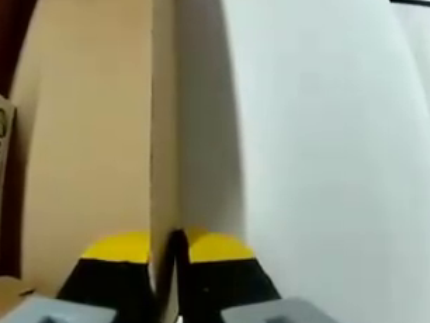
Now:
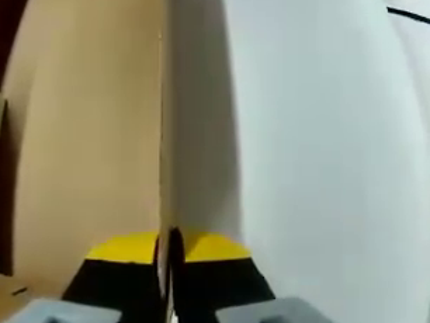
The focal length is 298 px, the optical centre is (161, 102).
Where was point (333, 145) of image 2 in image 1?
[337, 143]
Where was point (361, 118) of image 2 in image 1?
[366, 115]
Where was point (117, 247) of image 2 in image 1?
[111, 246]
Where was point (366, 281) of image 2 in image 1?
[373, 280]
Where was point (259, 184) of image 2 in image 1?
[262, 184]
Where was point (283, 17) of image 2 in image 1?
[284, 16]
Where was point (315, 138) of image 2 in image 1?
[319, 136]
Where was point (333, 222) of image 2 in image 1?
[339, 221]
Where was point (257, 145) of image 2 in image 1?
[260, 145]
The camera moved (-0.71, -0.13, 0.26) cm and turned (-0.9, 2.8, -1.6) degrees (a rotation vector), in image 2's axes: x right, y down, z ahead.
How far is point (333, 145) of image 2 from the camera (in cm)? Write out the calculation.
In image 1: (337, 143)
Lens distortion: too large to triangulate
Depth by eye ≈ 16.1 cm
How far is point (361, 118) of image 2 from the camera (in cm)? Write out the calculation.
In image 1: (366, 115)
Lens distortion: too large to triangulate
Depth by eye ≈ 16.4 cm
